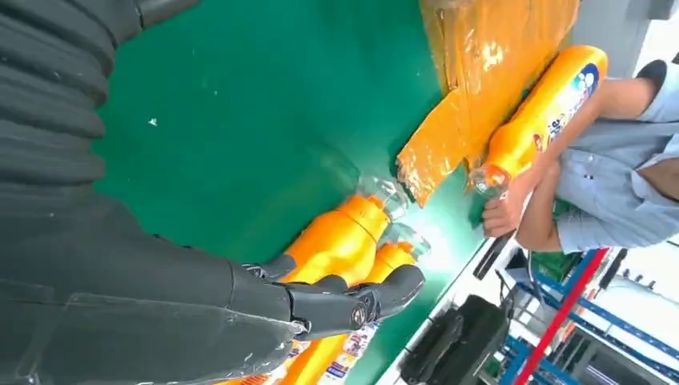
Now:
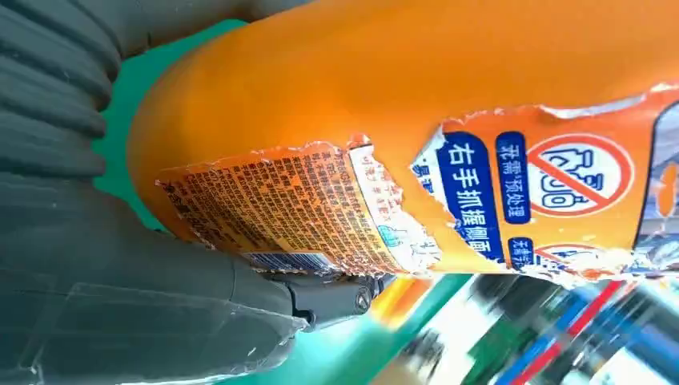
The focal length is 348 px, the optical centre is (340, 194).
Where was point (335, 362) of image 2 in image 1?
out of view
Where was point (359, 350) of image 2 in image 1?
out of view
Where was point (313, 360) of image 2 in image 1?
out of view
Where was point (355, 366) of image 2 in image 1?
out of view
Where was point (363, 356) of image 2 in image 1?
out of view
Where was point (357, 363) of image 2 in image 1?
out of view
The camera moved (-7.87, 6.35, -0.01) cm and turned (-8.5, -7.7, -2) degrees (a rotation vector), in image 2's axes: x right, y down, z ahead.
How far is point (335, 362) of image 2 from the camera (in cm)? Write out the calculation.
Same point in image 1: out of view, so can't triangulate
Depth ≈ 56.9 cm
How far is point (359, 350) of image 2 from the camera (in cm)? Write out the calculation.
Same point in image 1: out of view, so can't triangulate
Depth ≈ 60.1 cm
